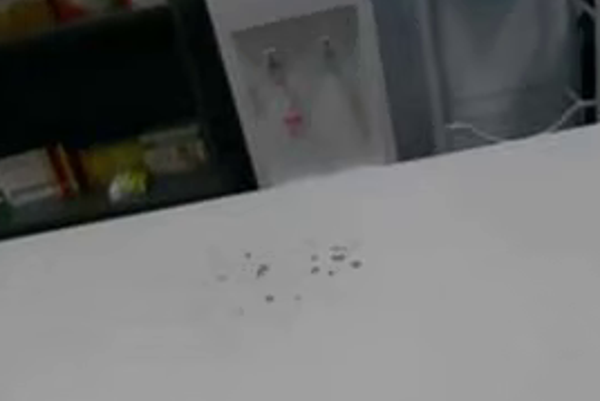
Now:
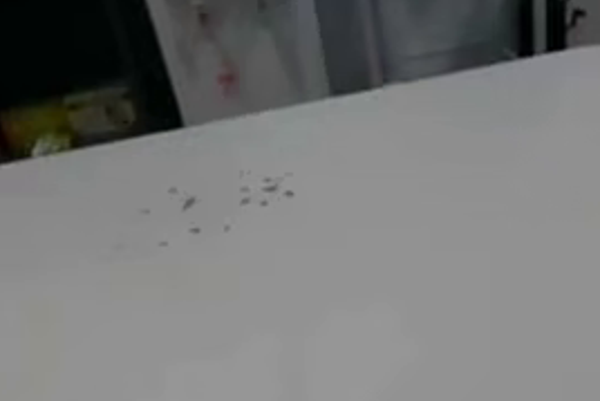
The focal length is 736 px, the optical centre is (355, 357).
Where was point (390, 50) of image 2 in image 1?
[453, 92]
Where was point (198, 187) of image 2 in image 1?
[267, 253]
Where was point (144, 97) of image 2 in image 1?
[214, 139]
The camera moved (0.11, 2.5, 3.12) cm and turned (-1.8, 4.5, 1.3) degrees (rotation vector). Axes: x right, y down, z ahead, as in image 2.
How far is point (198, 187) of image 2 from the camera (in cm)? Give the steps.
Match in image 1: (267, 253)
Lens distortion: small
Without the rotation = (267, 253) rotated by (1.8, -4.5, -1.3) degrees = (204, 231)
Shift in y = 231 - 187 = 44 px
Pixels from centre = 231 - 357 = -126 px
Depth = (focal length * move down - pixels from centre * move ahead) / shift = (736 * 2.5 - (-126) * 3.12) / 44 = (1840 - (-393.12)) / 44 = 2233.12 / 44 = 50.8 cm
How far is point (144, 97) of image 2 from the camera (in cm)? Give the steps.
Match in image 1: (214, 139)
Lens distortion: small
Without the rotation = (214, 139) rotated by (1.8, -4.5, -1.3) degrees = (146, 113)
Shift in y = 113 - 97 = 16 px
Pixels from centre = 113 - 357 = -244 px
Depth = (focal length * move down - pixels from centre * move ahead) / shift = (736 * 2.5 - (-244) * 3.12) / 16 = (1840 - (-761.28)) / 16 = 2601.28 / 16 = 162.6 cm
